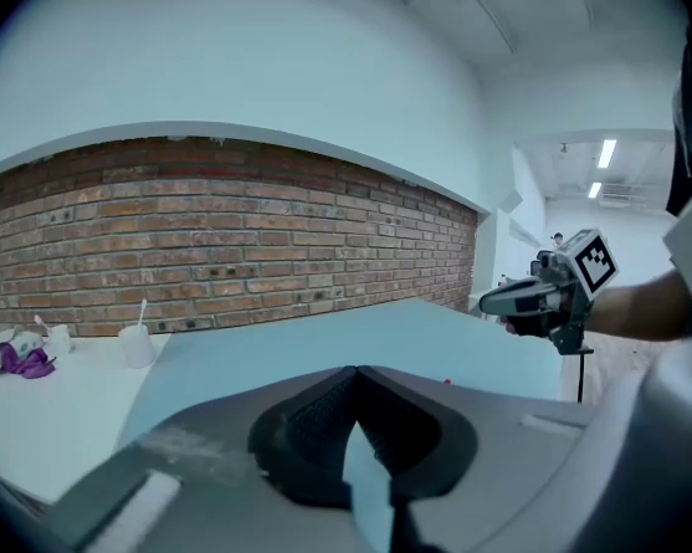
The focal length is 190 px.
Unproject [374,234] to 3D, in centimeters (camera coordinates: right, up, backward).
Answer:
(13.8, 20.4, -88.2)

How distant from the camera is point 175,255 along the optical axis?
485 mm

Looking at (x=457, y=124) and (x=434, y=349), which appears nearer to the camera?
(x=434, y=349)

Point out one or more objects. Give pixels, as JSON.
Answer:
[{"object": "white cup", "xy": [137, 343]}]

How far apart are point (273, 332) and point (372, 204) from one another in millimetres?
695

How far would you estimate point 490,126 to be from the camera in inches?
48.34

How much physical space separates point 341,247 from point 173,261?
2.075 feet

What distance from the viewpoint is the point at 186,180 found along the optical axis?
0.46m

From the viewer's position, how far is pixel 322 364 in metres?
0.46

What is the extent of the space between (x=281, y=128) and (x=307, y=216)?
0.33 meters

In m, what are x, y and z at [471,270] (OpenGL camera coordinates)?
(1.147, 0.050, -1.526)

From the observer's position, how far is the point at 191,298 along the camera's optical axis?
53.1cm

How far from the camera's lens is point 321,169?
2.269ft

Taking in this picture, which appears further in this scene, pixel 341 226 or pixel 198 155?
pixel 341 226

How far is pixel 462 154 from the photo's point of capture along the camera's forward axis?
1.01 meters

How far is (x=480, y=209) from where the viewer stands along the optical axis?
4.281 feet

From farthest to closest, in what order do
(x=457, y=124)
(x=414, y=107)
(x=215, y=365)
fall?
(x=457, y=124) → (x=414, y=107) → (x=215, y=365)

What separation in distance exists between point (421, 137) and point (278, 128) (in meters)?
0.72
